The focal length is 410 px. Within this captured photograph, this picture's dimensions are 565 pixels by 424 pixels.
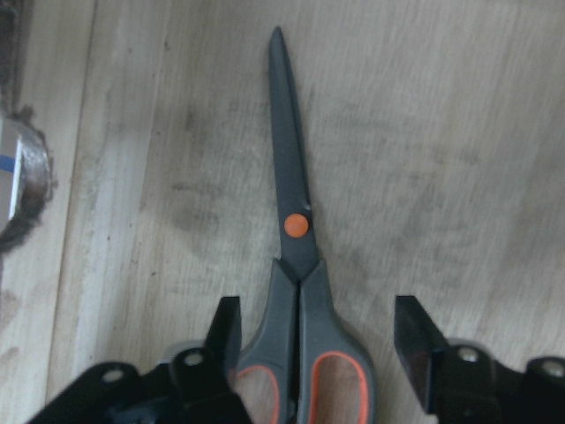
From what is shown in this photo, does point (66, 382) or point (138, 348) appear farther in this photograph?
point (138, 348)

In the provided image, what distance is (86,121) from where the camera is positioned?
14.0 centimetres

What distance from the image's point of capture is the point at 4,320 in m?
0.127

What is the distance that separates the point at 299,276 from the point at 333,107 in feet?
0.243

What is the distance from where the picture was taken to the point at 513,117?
0.172 metres

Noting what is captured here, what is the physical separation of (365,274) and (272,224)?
0.154ft

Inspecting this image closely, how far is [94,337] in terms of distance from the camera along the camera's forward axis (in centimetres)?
16.3

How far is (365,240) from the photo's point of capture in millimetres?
181

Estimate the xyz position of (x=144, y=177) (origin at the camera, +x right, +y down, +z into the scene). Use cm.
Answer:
(-6.1, -1.4, 17.5)

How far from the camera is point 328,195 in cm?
18.1

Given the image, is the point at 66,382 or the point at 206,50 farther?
the point at 206,50

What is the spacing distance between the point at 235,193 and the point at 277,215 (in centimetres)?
2.2

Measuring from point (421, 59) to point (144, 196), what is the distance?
13.2cm

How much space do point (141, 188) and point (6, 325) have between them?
0.071 meters

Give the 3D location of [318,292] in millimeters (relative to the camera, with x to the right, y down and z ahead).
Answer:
(13, 34, 171)

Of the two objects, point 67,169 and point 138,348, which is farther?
point 138,348

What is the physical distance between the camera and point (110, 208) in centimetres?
15.5

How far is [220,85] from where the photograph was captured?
180 mm

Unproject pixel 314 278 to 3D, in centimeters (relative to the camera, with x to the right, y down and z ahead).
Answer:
(1.2, 2.8, 17.1)

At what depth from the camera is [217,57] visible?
0.587ft

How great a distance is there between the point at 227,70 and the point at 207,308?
4.26 inches
